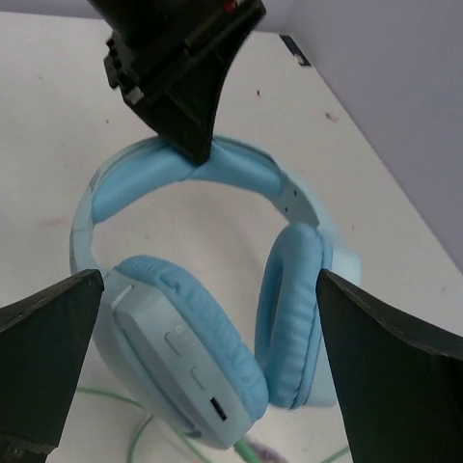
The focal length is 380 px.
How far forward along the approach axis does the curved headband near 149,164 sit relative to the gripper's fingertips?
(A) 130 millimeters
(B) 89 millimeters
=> A
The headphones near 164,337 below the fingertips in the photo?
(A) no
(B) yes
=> B
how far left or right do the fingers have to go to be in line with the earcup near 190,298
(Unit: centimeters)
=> Left: 1.0 centimeters.
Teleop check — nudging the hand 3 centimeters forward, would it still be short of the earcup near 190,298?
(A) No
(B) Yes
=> A
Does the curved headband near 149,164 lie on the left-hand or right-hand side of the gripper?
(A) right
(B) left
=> B
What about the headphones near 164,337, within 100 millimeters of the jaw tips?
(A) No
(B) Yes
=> B
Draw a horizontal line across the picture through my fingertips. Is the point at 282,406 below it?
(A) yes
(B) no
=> A
